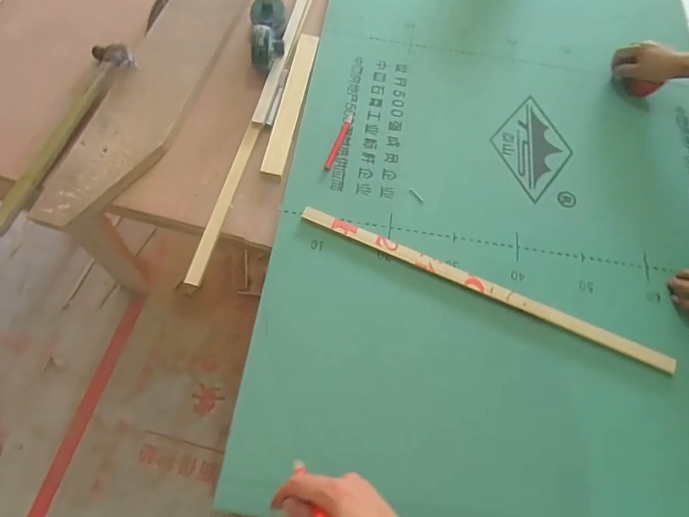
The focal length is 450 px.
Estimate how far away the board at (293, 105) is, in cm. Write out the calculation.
Edges: (312, 36), (270, 174)
Actual size ≈ 25.4 cm
Size in the image = sqrt((312 - 270)^2 + (174 - 36)^2) = 144 px
Distance from the camera = focal length * actual size / size in the image = 450 * 25.4 / 144 = 79.4 cm
